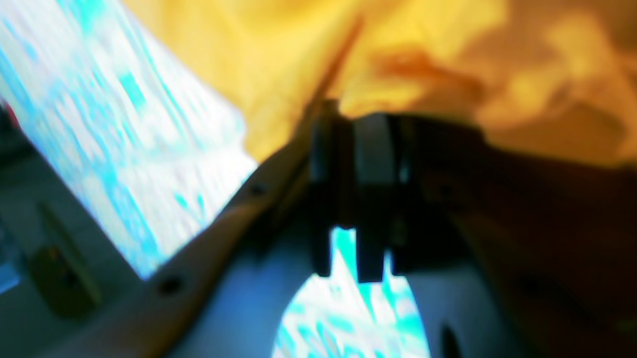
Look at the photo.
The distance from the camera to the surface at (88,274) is 69.7 inches.
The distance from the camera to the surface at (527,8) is 2.9 inches.
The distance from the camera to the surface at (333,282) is 7.5 inches.
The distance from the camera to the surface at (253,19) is 5.3 inches.
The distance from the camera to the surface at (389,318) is 6.7 inches.
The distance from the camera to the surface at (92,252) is 72.8 inches.
